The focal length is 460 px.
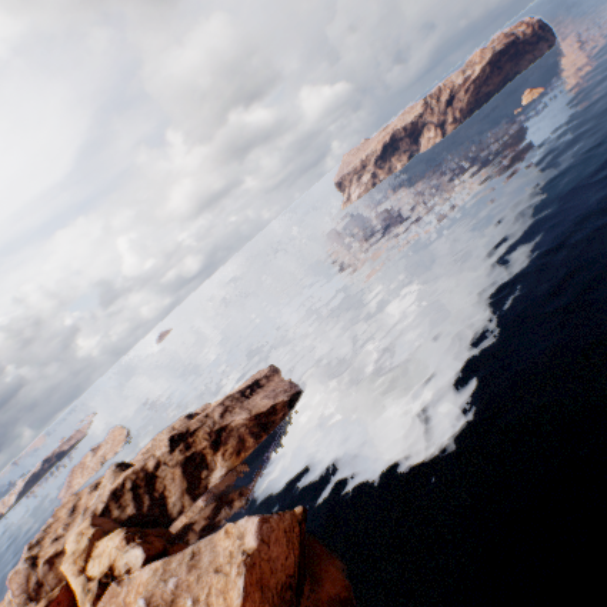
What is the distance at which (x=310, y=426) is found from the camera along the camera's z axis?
65191mm

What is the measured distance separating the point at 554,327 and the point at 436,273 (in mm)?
33503

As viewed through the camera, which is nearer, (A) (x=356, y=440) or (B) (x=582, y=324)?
(B) (x=582, y=324)

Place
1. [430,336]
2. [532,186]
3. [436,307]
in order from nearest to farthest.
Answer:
[430,336] → [436,307] → [532,186]

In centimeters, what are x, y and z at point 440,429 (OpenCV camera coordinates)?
(1407, 1302, 4443)

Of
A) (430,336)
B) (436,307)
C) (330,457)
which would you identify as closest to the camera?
(330,457)

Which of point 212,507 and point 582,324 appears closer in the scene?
point 582,324

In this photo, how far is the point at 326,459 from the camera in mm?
55381

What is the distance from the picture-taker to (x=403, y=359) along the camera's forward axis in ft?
201

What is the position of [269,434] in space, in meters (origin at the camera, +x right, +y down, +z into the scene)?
(-5.26, 21.59, 73.24)

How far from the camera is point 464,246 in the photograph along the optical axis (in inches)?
3030

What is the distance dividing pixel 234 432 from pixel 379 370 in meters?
26.7

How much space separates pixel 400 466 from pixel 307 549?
1259 centimetres

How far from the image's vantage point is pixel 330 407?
65.4 m

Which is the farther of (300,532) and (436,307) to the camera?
(436,307)

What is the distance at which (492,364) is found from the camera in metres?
46.6

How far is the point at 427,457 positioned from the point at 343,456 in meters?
13.4

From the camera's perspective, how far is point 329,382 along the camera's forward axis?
239ft

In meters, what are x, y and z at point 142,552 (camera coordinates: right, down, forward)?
(-20.52, 32.33, 59.10)

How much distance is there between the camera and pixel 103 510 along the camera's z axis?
242 ft

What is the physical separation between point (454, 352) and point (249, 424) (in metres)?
36.5

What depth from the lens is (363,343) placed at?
75.1 m

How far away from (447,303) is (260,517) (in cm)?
3977
